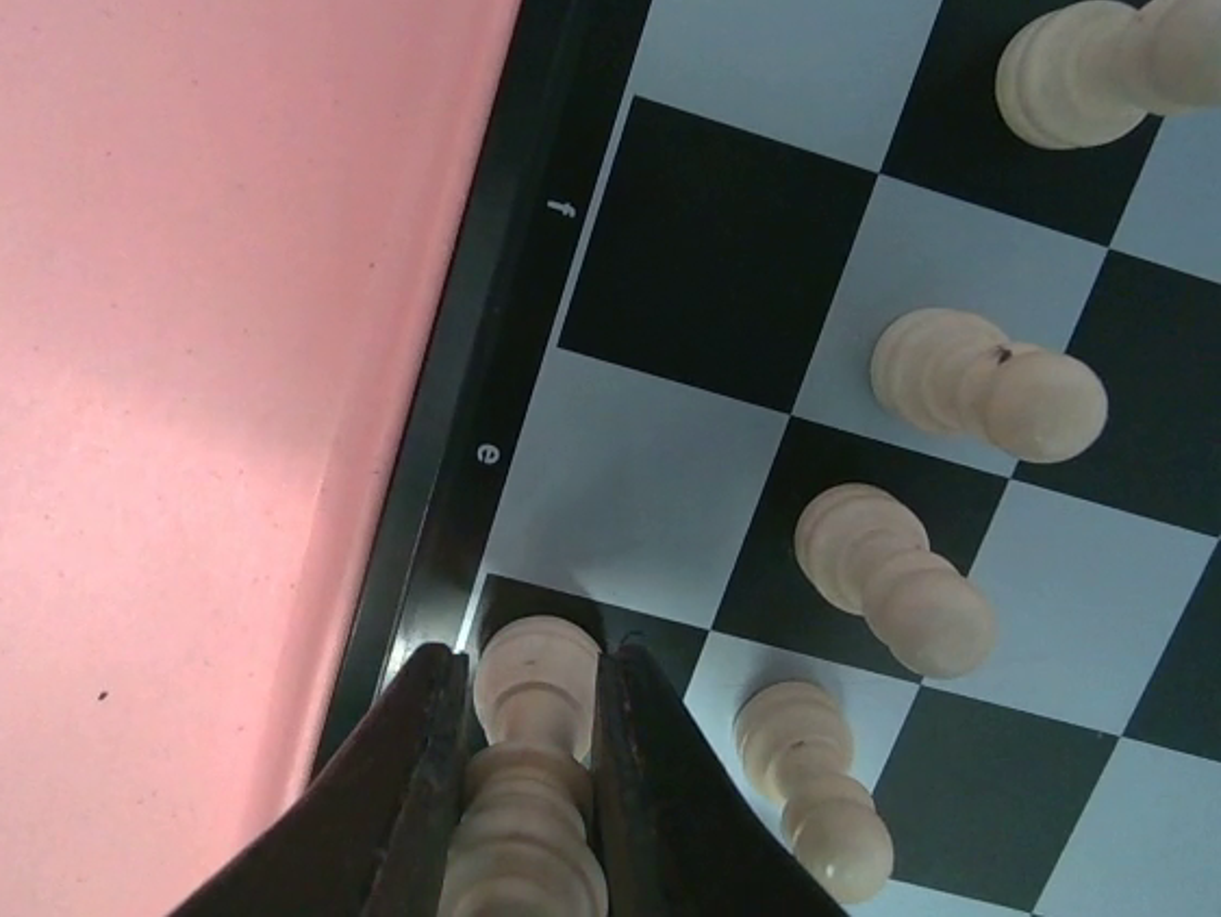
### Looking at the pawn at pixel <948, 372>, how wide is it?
1cm

